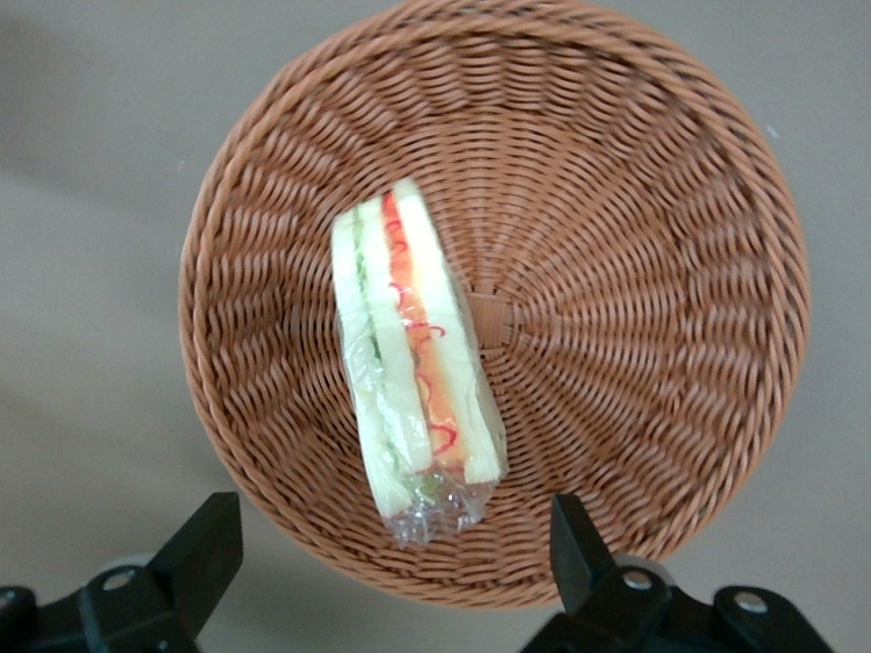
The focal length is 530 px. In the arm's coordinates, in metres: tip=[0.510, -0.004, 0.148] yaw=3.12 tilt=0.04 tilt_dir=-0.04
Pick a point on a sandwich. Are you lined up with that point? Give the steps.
Sandwich: at (413, 374)
Where the gripper would land: (406, 474)
Gap right in the image ≈ 0.000 m
Gap up in the image ≈ 0.030 m
Image right, in the arm's axes = (cos(yaw), sin(yaw)) = (cos(3.12), sin(3.12)) = (-1.000, 0.022)
Image up, in the arm's axes = (-sin(yaw), cos(yaw)) = (-0.022, -1.000)
Move = gap right · image right + gap up · image up = 0.000 · (-1.000, 0.022) + 0.030 · (-0.022, -1.000) = (-0.001, -0.030) m
Goal = tip + move = (0.510, -0.004) + (-0.001, -0.030) = (0.509, -0.034) m
Distance to move = √((-0.001)² + (-0.030)²) = 0.030 m
Lined up (within 0.02 m)? 0.030 ≥ 0.02, so no
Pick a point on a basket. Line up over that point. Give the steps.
Basket: at (653, 272)
Where the gripper would land: (406, 474)
Gap right in the image ≈ 0.121 m
Gap up in the image ≈ 0.063 m
Image right, in the arm's axes = (cos(yaw), sin(yaw)) = (cos(3.12), sin(3.12)) = (-1.000, 0.022)
Image up, in the arm's axes = (-sin(yaw), cos(yaw)) = (-0.022, -1.000)
Move = gap right · image right + gap up · image up = 0.121 · (-1.000, 0.022) + 0.063 · (-0.022, -1.000) = (-0.122, -0.060) m
Goal = tip + move = (0.510, -0.004) + (-0.122, -0.060) = (0.388, -0.064) m
Distance to move = √((-0.122)² + (-0.060)²) = 0.136 m
Lined up to begin with (within 0.02 m)? 0.136 ≥ 0.02, so no
